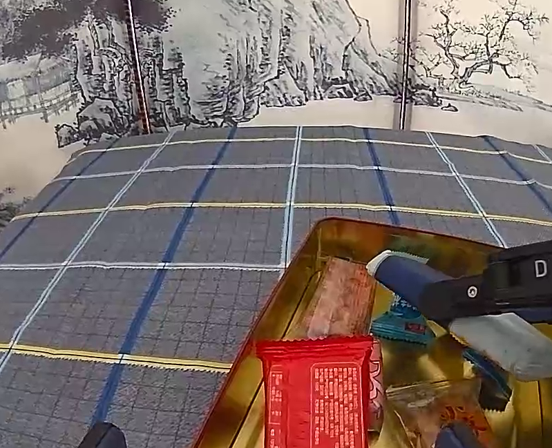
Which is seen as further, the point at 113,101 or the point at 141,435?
the point at 113,101

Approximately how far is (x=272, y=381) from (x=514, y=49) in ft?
2.632

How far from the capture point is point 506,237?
15.27 inches

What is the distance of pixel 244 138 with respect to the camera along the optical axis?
647 millimetres

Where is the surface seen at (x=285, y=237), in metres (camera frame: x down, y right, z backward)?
(0.013, 0.009, -0.391)

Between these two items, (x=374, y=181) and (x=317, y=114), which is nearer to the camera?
(x=374, y=181)

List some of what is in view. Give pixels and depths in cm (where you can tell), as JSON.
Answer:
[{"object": "red packet", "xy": [318, 436], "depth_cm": 18.1}, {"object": "painted screen", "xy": [214, 14], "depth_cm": 70.2}, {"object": "small blue candy", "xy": [398, 324], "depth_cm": 26.9}, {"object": "clear-wrapped brown snack", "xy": [430, 415]}, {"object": "pink packet", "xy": [343, 302], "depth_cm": 27.9}]

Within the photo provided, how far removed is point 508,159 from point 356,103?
0.316 metres

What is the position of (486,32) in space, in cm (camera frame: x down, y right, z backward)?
(-38.7, 39.0, -69.0)

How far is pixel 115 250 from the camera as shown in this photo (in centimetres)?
39.1

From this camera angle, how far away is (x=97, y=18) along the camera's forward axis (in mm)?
685

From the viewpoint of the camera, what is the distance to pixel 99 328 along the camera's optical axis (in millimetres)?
295

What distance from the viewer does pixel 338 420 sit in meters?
0.186

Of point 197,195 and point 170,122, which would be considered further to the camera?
point 170,122

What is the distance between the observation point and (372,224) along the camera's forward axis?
0.309m

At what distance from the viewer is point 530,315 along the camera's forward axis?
19.1 centimetres

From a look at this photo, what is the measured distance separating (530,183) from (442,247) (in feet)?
1.035

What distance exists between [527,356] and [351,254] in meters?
0.174
